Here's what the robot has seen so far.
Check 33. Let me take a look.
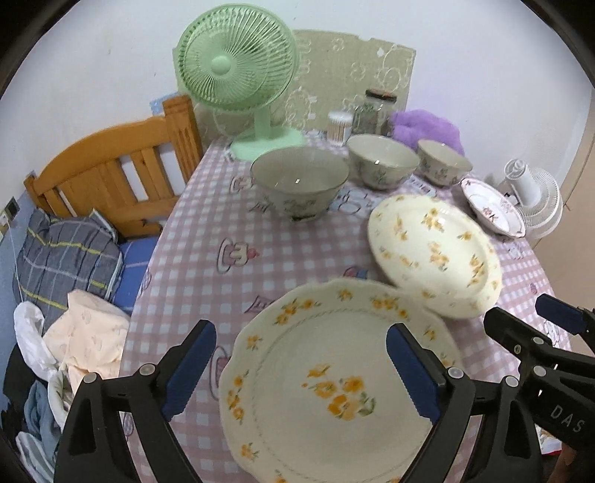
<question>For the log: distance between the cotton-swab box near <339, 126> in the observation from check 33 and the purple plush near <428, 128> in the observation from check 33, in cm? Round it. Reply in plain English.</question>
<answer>They're about 24 centimetres apart.</answer>
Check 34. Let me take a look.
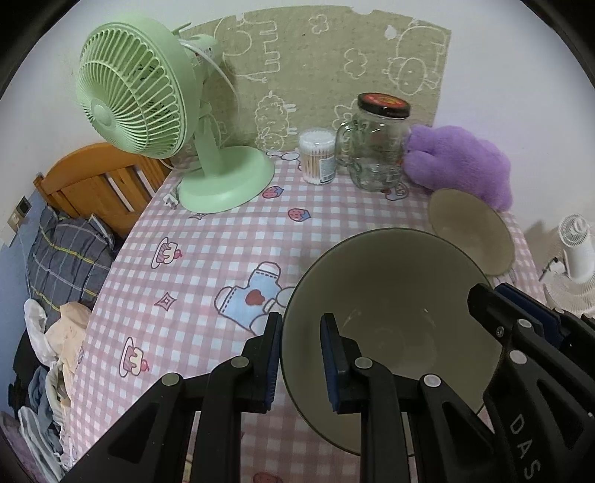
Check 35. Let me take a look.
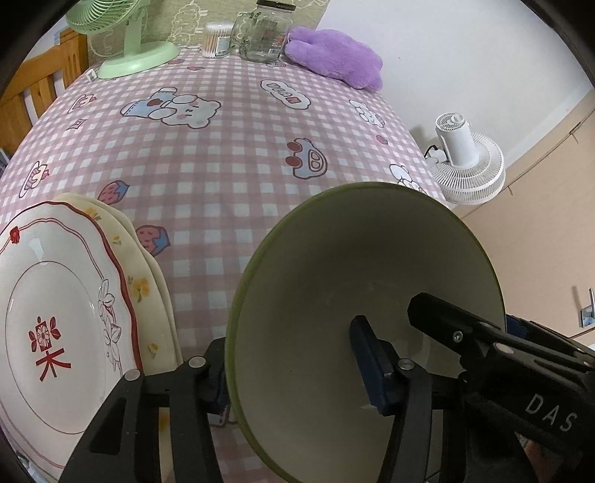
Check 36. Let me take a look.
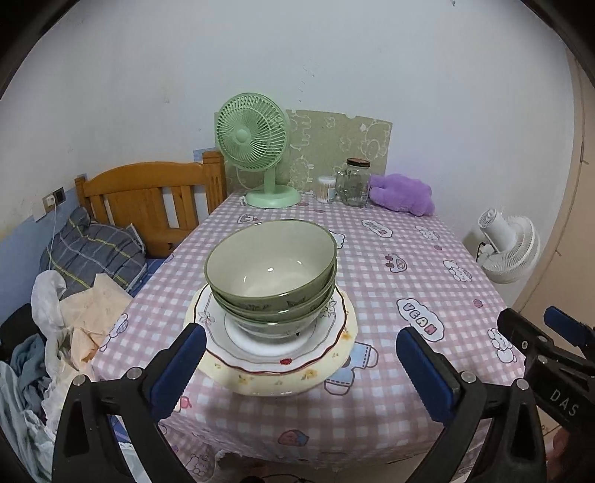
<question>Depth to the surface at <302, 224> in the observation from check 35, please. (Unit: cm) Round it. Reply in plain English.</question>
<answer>Roughly 8 centimetres.</answer>
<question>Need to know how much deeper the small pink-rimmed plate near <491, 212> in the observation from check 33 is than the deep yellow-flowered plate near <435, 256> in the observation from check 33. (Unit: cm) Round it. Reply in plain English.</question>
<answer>8 centimetres behind.</answer>
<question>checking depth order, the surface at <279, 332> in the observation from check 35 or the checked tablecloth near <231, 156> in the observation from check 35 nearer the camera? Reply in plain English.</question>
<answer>It's the surface at <279, 332> in the observation from check 35.</answer>
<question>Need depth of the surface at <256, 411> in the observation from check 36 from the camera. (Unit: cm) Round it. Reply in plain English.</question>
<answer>Its depth is about 20 centimetres.</answer>
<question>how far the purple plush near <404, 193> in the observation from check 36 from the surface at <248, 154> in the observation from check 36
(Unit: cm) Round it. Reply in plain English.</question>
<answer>Around 47 centimetres, point to point.</answer>
